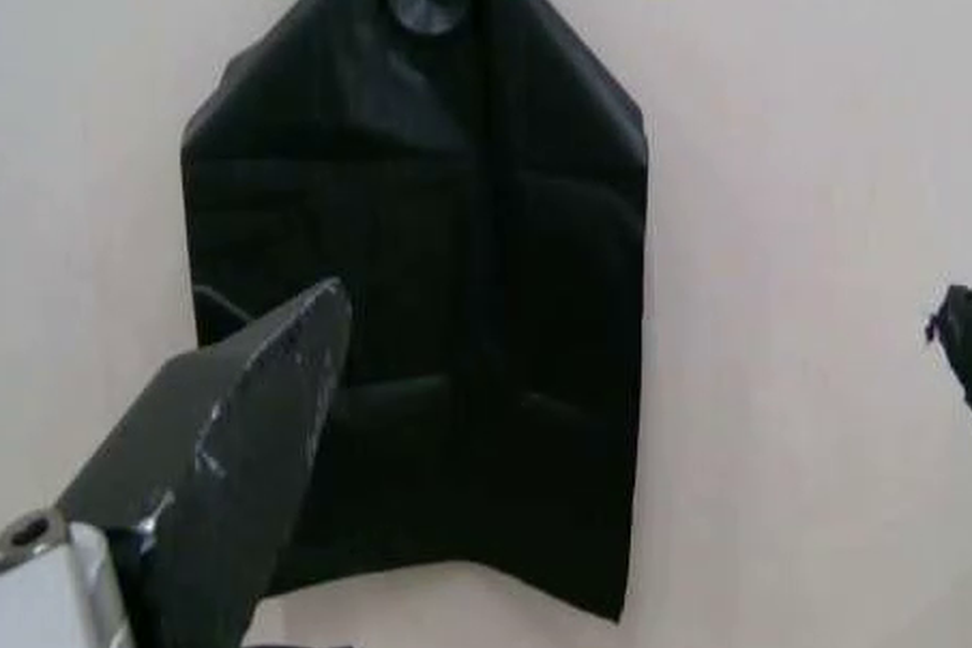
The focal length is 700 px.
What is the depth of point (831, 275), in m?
0.47
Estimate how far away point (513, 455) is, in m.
0.49
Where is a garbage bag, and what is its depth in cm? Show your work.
Position in the image: (423, 144)
Edges: (186, 182), (645, 198)
Apparent size = √((645 − 186)² + (198 − 182)²) = 459 px
Actual size ≈ 28.6 cm
Distance from the camera = focal length × actual size ÷ apparent size = 700 × 28.6 ÷ 459 = 43.6 cm
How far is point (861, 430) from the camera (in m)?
0.48
